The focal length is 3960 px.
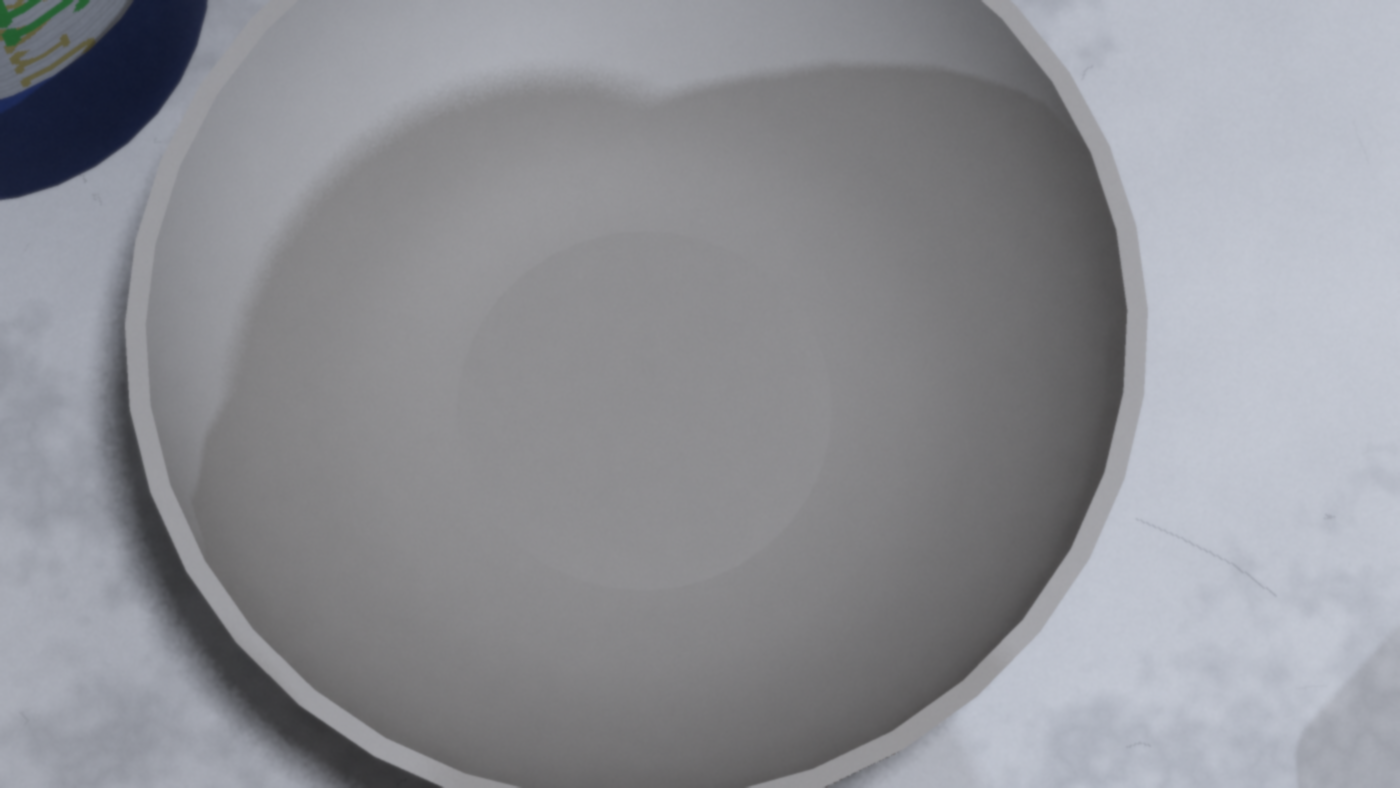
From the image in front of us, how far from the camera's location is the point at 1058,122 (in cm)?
58.7

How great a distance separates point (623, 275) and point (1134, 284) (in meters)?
0.090

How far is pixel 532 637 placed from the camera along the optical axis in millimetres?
605

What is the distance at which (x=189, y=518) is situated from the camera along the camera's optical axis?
0.569m

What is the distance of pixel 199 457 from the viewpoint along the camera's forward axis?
58.5 centimetres

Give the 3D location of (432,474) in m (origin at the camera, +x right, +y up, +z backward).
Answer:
(-0.041, -0.012, -0.614)

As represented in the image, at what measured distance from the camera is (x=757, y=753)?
0.581 metres

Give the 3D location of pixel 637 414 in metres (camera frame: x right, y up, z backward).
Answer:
(-0.010, -0.003, -0.617)

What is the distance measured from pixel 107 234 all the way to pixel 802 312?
0.112 meters

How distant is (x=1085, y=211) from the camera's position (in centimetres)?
58.8

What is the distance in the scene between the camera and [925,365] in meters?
0.615

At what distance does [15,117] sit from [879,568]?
14.9 centimetres

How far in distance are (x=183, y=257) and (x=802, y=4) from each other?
0.104 m

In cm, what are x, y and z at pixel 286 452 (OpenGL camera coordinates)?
(-6.3, -0.9, -60.3)

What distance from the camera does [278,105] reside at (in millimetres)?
600

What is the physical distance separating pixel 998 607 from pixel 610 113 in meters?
0.105

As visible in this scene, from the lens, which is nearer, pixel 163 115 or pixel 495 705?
pixel 495 705

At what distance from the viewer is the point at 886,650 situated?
0.592 m

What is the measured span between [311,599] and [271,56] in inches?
3.21
